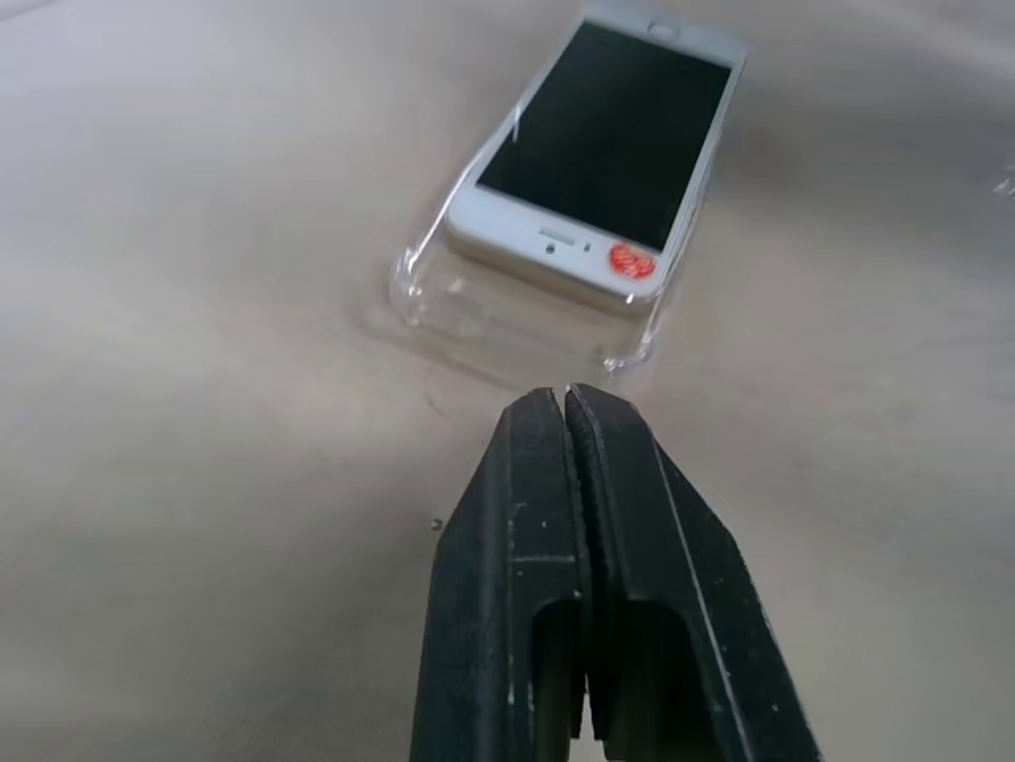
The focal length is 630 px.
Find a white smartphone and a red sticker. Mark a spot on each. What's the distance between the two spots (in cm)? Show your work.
White smartphone: at (582, 189), depth ≈ 14.8 cm
Red sticker: at (636, 265), depth ≈ 13.7 cm
Difference in the image plane ≈ 2.3 cm
Depth difference = 14.8 − 13.7 = 1.1 cm
Total distance = √(difference in the image plane² + depth difference²) = √(2.3² + 1.1²) = 2.5 cm
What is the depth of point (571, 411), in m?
0.082
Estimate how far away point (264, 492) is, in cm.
10.1
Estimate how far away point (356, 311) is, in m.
0.128
